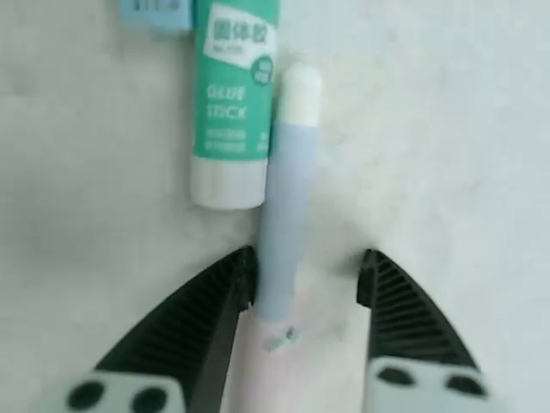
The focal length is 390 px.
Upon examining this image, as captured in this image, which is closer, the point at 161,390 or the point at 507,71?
the point at 161,390

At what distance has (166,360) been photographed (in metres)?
0.083

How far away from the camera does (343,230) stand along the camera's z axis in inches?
4.87

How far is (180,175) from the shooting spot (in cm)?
11.7

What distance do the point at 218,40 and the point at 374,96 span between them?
4.6 cm

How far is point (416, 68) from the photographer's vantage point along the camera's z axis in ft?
0.357

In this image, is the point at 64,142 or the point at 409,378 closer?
the point at 409,378

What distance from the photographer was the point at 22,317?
0.127 m

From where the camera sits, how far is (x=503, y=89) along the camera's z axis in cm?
11.0

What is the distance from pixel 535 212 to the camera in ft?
0.395

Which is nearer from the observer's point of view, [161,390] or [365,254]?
[161,390]

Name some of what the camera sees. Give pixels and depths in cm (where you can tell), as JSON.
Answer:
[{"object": "pale blue-and-white pen", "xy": [284, 198], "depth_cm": 11.4}, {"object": "small blue eraser", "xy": [159, 11]}]

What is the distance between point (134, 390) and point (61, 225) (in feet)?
0.220

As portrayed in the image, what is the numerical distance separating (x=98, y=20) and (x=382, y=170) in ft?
0.294

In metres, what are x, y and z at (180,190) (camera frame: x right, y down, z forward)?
(-0.031, -0.005, 0.118)

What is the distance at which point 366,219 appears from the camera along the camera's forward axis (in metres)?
0.122

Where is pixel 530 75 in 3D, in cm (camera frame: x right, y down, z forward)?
(7.0, -3.7, 10.9)

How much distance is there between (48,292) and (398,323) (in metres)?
0.108
